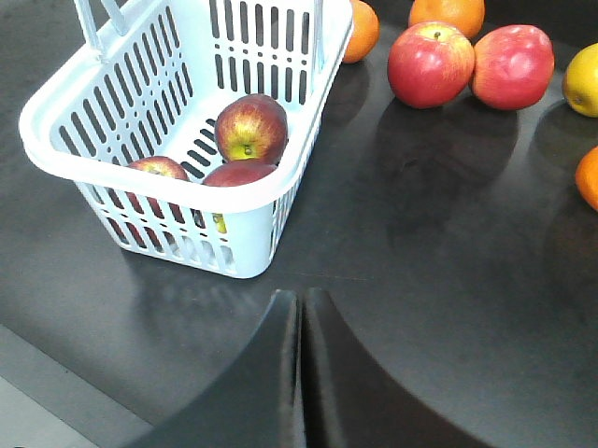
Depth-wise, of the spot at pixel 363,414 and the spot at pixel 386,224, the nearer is the spot at pixel 363,414.
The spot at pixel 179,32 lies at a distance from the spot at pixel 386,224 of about 27.9 cm.
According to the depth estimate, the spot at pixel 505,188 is 49.3 cm from the camera.
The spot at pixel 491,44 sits 47.7 cm from the camera.
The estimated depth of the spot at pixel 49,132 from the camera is 32.0 cm.
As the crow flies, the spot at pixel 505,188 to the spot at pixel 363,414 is 47.8 cm.
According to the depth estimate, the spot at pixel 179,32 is 46.4 cm from the camera.
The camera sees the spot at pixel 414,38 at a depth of 48.2 cm.
